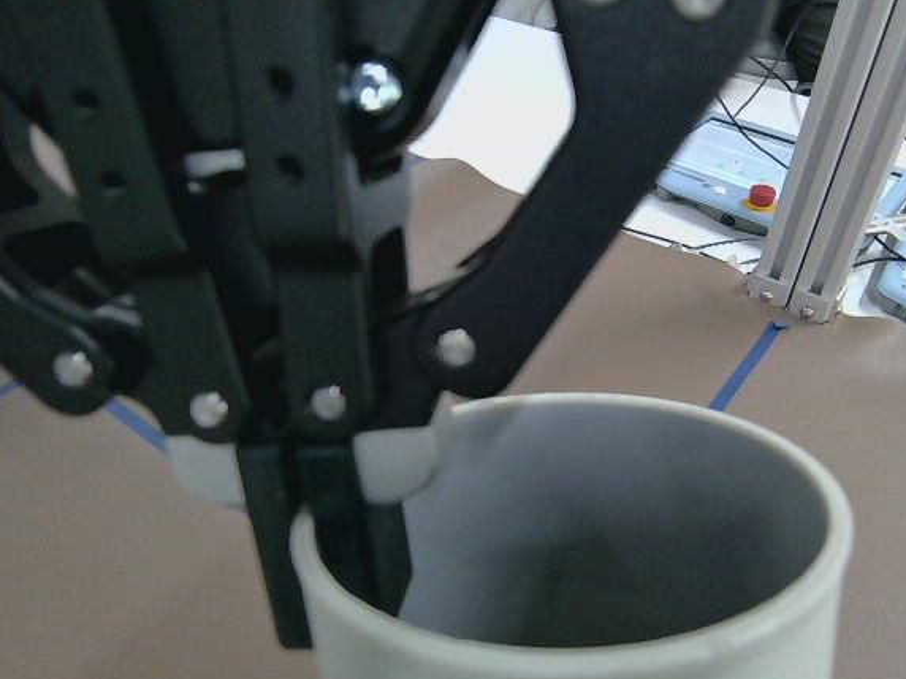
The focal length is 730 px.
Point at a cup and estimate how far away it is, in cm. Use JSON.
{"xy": [628, 559], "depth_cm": 16.0}
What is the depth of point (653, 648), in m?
0.086
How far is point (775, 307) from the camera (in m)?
0.576
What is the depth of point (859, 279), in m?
0.784
